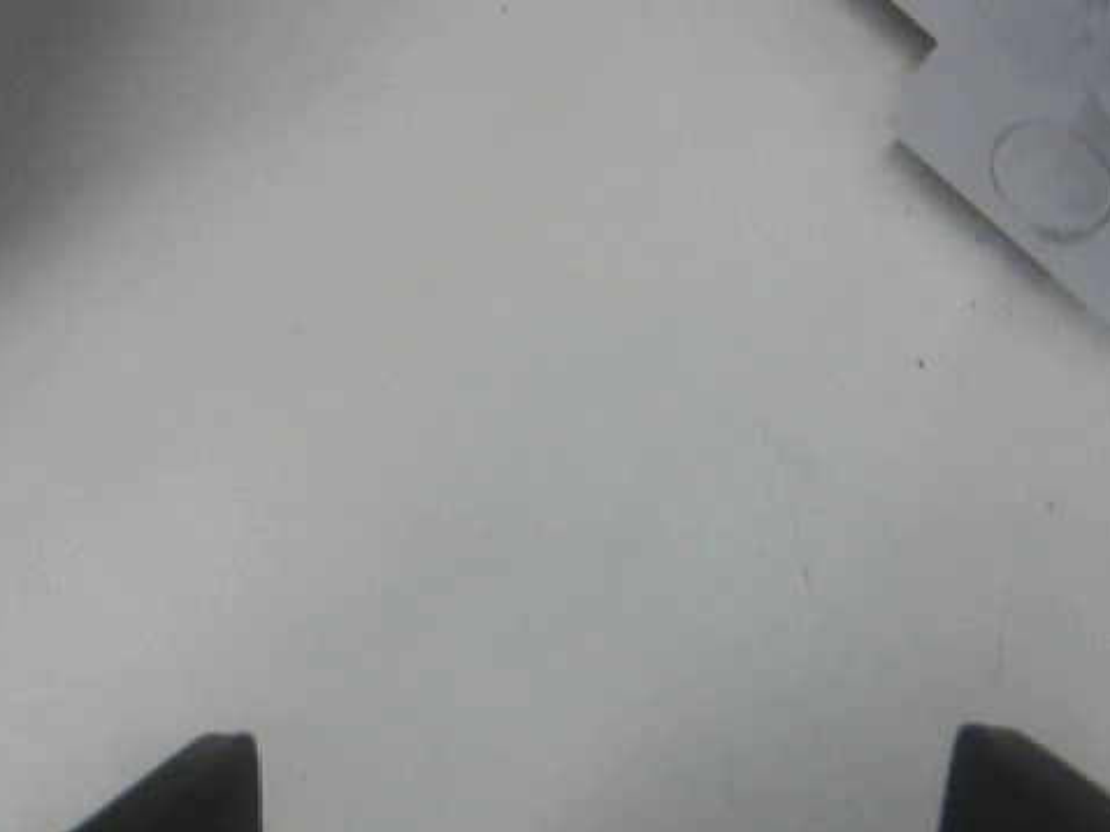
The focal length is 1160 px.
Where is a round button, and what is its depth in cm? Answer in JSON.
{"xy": [1055, 180], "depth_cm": 31.2}
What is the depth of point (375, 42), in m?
0.348
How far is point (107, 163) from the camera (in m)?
0.327
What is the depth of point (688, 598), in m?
0.321
